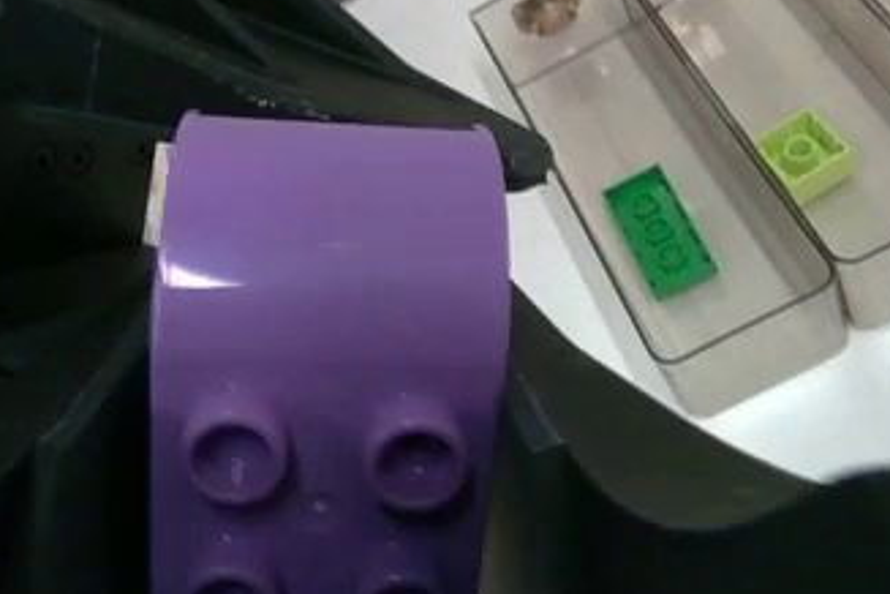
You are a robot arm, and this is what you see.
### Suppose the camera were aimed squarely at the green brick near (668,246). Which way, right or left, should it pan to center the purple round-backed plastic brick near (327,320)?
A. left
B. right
A.

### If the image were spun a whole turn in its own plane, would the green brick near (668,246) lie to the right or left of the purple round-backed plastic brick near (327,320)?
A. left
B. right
B.

